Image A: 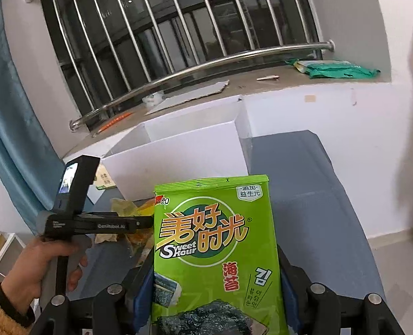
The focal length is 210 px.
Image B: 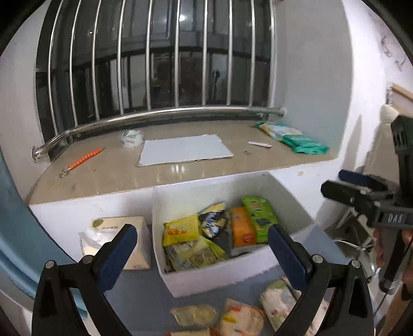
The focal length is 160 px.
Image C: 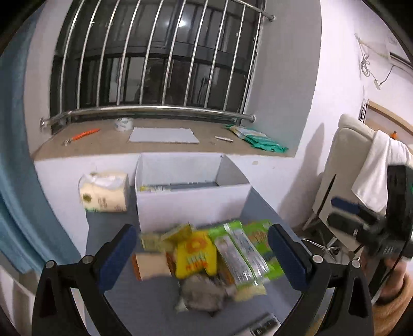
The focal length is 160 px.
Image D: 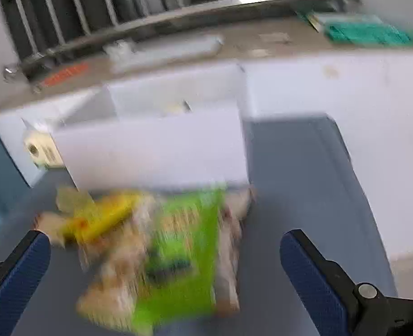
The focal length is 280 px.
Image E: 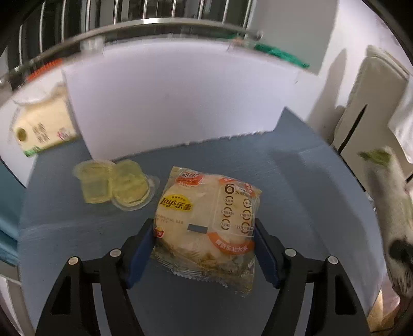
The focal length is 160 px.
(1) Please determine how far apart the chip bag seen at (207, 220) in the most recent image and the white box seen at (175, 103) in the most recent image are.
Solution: Approx. 11.8 centimeters.
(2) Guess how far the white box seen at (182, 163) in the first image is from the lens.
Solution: Approx. 37.1 centimeters.
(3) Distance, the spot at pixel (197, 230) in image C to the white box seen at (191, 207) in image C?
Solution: Approx. 6.0 centimeters.
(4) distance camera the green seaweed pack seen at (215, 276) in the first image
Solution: Approx. 8.8 centimeters.
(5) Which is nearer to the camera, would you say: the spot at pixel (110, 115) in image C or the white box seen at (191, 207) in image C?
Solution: The white box seen at (191, 207) in image C.
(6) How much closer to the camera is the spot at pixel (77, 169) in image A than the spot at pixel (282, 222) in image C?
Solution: 24.7 centimeters.
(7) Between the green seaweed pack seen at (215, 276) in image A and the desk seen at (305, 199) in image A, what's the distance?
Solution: Approx. 24.9 centimeters.
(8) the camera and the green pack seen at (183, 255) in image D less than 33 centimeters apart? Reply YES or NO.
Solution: YES.
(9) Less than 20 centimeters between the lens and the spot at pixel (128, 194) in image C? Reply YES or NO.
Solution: NO.
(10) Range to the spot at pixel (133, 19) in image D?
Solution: Approx. 87.3 centimeters.
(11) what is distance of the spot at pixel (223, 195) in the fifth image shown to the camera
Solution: Approx. 11.8 centimeters.
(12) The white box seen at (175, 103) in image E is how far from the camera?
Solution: Approx. 14.9 centimeters.
